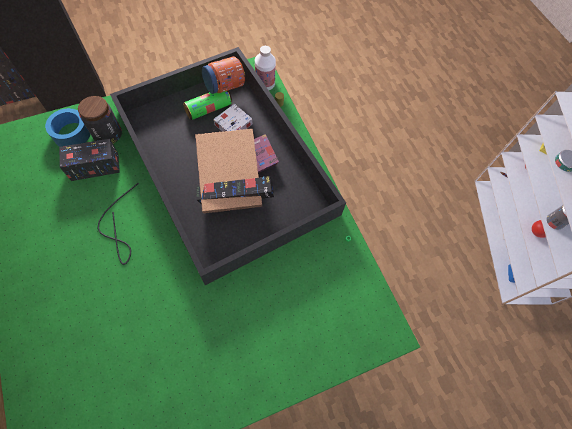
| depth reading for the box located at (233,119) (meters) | 1.21 |
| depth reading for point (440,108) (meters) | 2.47 |
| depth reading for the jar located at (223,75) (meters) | 1.15 |
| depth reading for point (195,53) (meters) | 2.57 |
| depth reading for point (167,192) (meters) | 1.12 |
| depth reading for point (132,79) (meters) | 2.46 |
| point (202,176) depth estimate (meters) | 1.06 |
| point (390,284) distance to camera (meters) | 2.00 |
